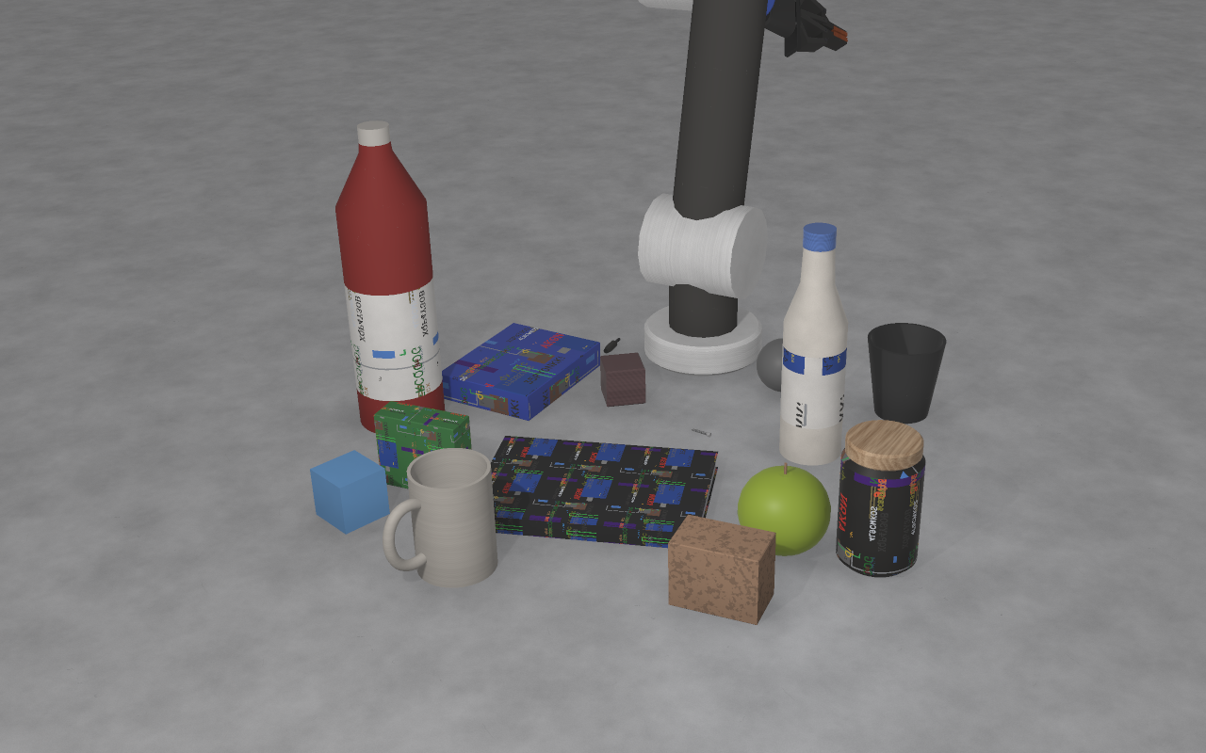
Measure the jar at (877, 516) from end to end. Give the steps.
True size ≈ 13.1 cm
Opposite edges: (872, 576), (886, 421)
Size in the image = √((886 - 872)² + (576 - 421)²) = 156 px
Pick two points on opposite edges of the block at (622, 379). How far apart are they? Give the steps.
True size ≈ 5.4 cm
Opposite edges: (620, 353), (625, 405)
Size in the image = √((625 - 620)² + (405 - 353)²) = 52 px
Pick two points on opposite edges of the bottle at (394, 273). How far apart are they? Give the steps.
True size ≈ 8.4 cm
Opposite edges: (344, 280), (431, 269)
Size in the image = √((431 - 344)² + (280 - 269)²) = 88 px
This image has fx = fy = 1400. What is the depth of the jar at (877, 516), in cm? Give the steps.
Distance = focal length × true size / size in the image = 1400 × 13.1 / 156 = 117.6 cm
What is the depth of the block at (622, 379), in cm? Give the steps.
Distance = focal length × true size / size in the image = 1400 × 5.4 / 52 = 145.4 cm
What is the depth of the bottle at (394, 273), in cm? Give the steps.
Distance = focal length × true size / size in the image = 1400 × 8.4 / 88 = 133.6 cm
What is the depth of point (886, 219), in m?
1.934
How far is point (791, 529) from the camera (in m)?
1.164
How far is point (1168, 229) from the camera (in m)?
1.873
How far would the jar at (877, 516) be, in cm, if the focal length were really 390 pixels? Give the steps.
Distance = focal length × true size / size in the image = 390 × 13.1 / 156 = 32.8 cm
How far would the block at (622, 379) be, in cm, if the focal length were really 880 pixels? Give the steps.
Distance = focal length × true size / size in the image = 880 × 5.4 / 52 = 91.4 cm
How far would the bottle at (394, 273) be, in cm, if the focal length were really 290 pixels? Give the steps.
Distance = focal length × true size / size in the image = 290 × 8.4 / 88 = 27.7 cm
